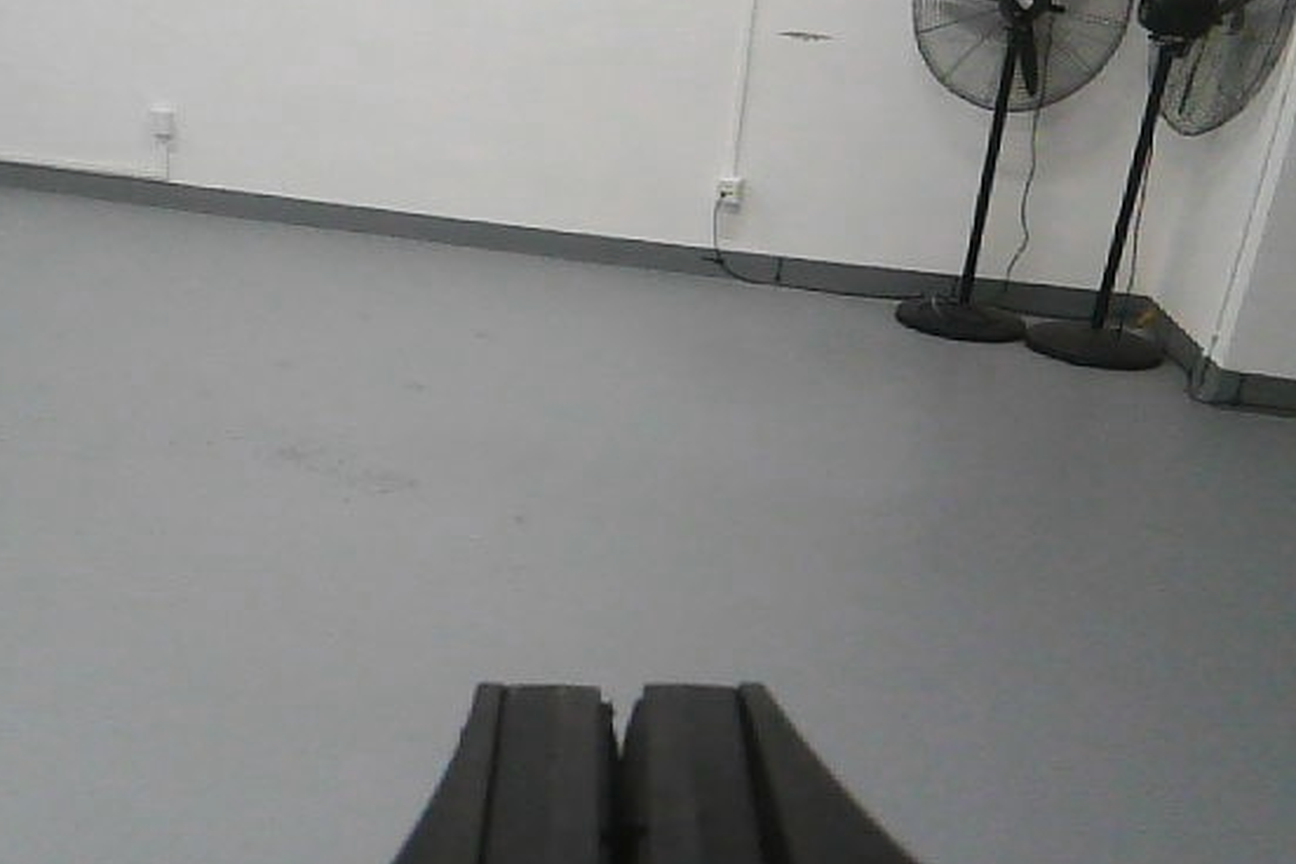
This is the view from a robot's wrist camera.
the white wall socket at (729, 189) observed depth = 154.0 inches
